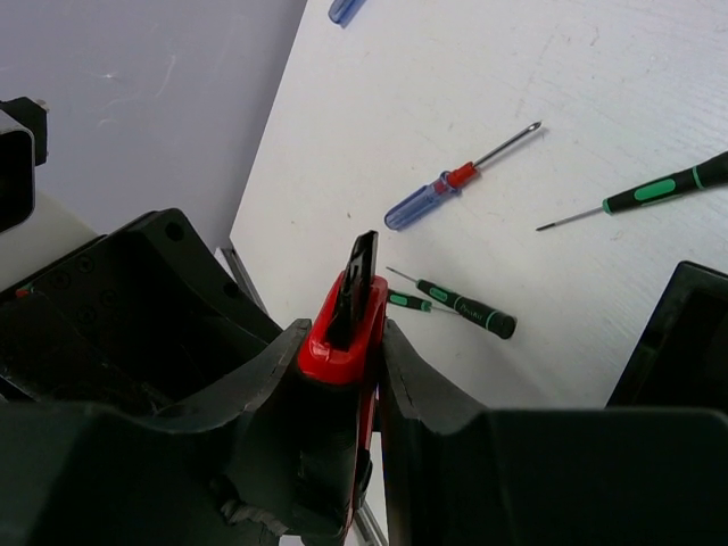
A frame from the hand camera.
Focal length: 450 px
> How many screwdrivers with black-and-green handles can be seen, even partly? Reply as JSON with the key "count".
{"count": 3}
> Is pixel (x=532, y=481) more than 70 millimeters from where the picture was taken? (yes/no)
No
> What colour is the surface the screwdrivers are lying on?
The surface is white.
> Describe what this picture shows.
A dark gripper reaches in over a work surface where some screwdrivers are scattered, with a dark flat object at the right edge.
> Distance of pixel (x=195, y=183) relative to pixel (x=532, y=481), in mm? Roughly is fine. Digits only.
727
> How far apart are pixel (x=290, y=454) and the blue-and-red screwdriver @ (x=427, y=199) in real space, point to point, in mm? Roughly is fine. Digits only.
304
